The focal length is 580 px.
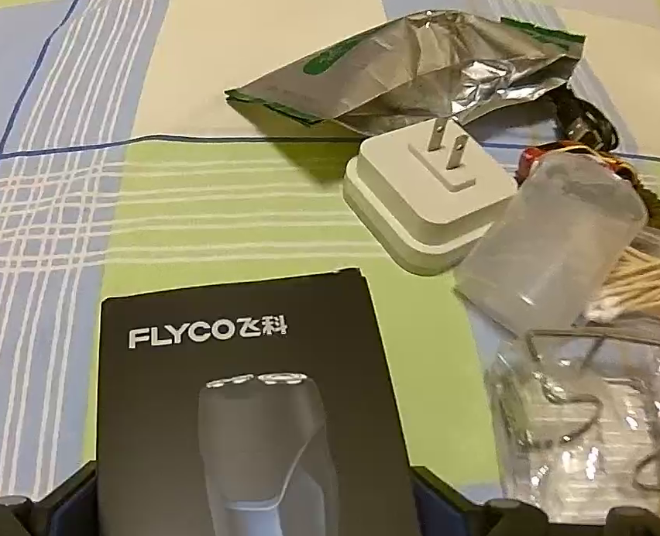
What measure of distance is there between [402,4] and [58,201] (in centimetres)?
26.9

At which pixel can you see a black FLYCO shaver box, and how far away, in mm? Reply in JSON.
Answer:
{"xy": [252, 425], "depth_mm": 135}

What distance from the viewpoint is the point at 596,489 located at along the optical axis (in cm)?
18.5

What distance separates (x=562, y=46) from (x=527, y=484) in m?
0.24

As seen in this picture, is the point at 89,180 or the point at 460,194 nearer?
the point at 460,194

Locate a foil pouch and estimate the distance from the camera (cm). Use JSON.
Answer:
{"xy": [414, 69], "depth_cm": 27.1}

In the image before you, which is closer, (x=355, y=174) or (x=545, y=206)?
(x=545, y=206)

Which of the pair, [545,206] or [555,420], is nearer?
[555,420]

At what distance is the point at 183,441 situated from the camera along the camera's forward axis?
131mm

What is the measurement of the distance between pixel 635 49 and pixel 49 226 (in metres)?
0.43

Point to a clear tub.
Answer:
[554,247]

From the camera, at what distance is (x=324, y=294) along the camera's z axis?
161 mm

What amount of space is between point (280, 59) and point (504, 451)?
242 mm

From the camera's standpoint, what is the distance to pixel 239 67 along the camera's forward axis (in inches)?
12.37

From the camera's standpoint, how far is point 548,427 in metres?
0.19

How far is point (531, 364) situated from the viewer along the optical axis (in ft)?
0.62

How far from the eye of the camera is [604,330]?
0.674ft

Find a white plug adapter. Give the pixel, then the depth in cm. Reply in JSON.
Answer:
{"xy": [430, 201], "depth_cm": 23.0}

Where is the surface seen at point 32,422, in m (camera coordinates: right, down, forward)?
(-0.107, 0.054, 0.184)

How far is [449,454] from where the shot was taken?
194mm

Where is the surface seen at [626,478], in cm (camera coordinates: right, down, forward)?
(11.1, 7.2, 18.2)
